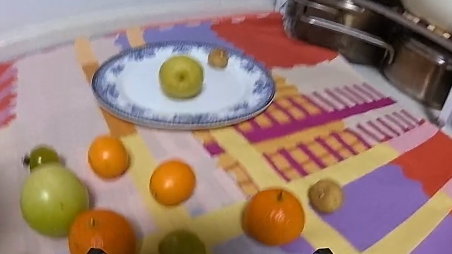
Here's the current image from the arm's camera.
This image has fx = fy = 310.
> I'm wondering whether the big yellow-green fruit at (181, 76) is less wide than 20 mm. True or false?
false
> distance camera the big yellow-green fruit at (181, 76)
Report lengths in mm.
312 mm
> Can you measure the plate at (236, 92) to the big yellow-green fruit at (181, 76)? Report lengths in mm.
73 mm
